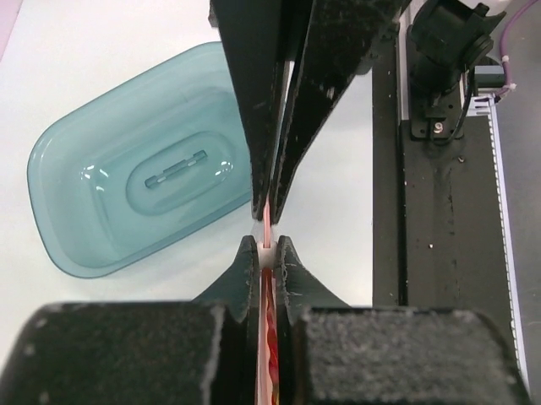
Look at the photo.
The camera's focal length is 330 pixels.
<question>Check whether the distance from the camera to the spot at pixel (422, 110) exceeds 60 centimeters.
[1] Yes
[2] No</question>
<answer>2</answer>
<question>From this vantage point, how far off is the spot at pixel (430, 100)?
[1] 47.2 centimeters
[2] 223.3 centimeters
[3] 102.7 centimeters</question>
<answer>1</answer>
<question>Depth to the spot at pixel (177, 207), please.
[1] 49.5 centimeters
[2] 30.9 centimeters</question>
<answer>1</answer>
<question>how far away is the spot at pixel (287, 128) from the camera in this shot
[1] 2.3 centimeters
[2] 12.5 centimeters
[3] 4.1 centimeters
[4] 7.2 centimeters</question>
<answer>2</answer>
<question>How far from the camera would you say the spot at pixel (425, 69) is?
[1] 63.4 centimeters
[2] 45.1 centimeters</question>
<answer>2</answer>
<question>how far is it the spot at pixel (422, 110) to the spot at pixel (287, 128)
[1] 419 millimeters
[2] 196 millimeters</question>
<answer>1</answer>
